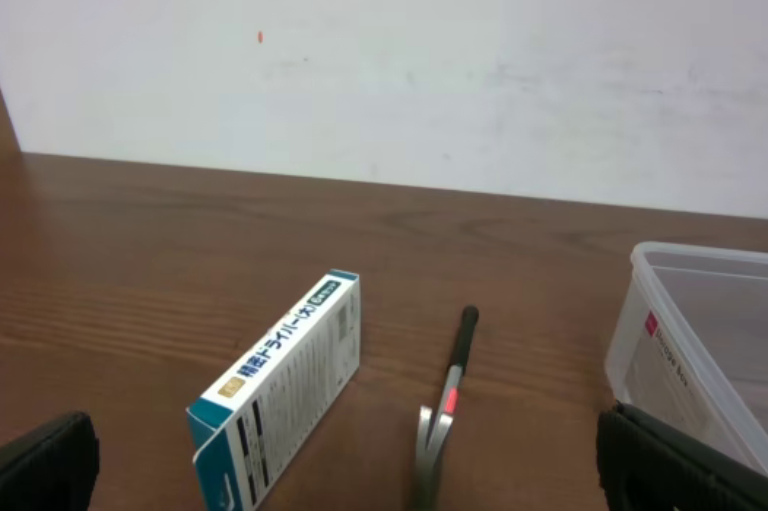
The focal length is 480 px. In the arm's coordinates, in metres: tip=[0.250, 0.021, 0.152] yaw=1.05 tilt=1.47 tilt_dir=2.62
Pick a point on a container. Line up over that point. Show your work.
Container: at (704, 378)
Going straight down, the gripper lands: below the image
Gap right in the image: about 0.157 m
Gap up in the image: about 0.088 m
Image right, in the arm's axes = (cos(yaw), sin(yaw)) = (cos(1.05), sin(1.05)) = (0.498, 0.867)
Image up, in the arm's axes = (-sin(yaw), cos(yaw)) = (-0.867, 0.498)
Move = gap right * image right + gap up * image up = 0.157 * (0.498, 0.867) + 0.088 * (-0.867, 0.498) = (0.002, 0.180) m
Target = tip + move = (0.250, 0.021) + (0.002, 0.180) = (0.252, 0.201) m
Length of the move = sqrt(0.002^2 + 0.180^2) = 0.180 m
Lined up before the move (within 0.02 m)? 0.180 >= 0.02, so no
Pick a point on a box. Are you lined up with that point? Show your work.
Box: at (253, 416)
Going straight down, the gripper lands: below the image
Gap right in the image: about -0.044 m
Gap up in the image: about 0.087 m
Image right, in the arm's axes = (cos(yaw), sin(yaw)) = (cos(1.05), sin(1.05)) = (0.498, 0.867)
Image up, in the arm's axes = (-sin(yaw), cos(yaw)) = (-0.867, 0.498)
Move = gap right * image right + gap up * image up = -0.044 * (0.498, 0.867) + 0.087 * (-0.867, 0.498) = (-0.097, 0.005) m
Target = tip + move = (0.250, 0.021) + (-0.097, 0.005) = (0.153, 0.026) m
Length of the move = sqrt((-0.097)^2 + 0.005^2) = 0.097 m
Lined up (within 0.02 m)? 0.097 >= 0.02, so no
